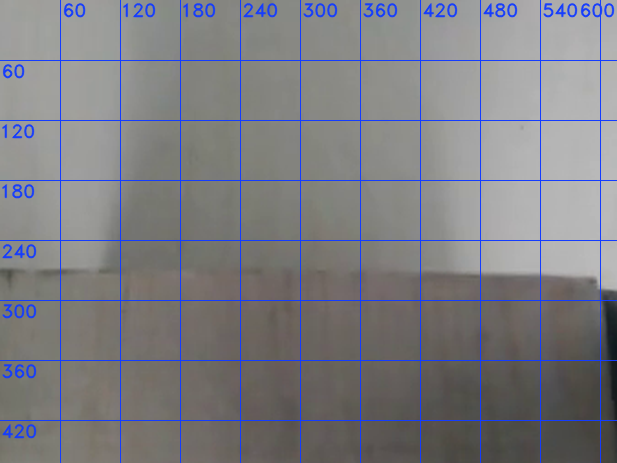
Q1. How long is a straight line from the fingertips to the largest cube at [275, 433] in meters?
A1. Around 0.024 m

